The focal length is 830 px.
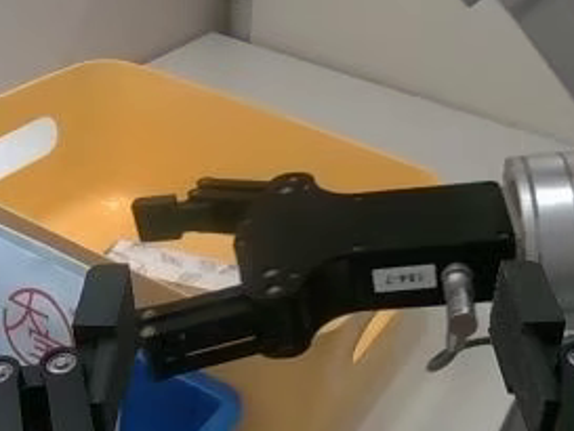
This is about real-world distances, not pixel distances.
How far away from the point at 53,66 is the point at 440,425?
1.682 feet

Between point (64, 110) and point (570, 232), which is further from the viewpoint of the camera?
point (64, 110)

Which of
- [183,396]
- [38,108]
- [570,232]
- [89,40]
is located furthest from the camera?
[89,40]

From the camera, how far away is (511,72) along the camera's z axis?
0.92 metres

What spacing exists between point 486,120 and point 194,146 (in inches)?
17.63

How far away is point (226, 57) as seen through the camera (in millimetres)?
1002

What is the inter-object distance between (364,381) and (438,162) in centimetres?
38.1

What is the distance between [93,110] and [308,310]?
41.5 centimetres

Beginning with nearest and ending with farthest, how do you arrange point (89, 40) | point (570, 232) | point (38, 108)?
1. point (570, 232)
2. point (38, 108)
3. point (89, 40)

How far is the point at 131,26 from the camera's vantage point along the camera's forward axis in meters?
0.90

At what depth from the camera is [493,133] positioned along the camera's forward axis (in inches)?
37.11

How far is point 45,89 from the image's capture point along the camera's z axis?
23.48 inches

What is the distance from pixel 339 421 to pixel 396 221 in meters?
0.26

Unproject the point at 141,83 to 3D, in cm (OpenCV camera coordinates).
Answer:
(-11.1, -10.2, 63.2)

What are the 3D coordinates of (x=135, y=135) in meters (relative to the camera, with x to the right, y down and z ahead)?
(-0.120, -0.064, 0.656)

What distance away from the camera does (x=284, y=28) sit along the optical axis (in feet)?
3.40

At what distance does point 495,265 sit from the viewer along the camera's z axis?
0.27 m

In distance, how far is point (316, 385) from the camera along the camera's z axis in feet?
1.43

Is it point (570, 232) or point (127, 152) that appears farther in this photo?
point (127, 152)

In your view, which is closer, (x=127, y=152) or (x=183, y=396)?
(x=183, y=396)

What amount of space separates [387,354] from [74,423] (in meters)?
0.43

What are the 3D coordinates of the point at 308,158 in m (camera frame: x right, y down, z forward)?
(0.015, -0.041, 0.598)

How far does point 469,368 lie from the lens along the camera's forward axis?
22.92 inches
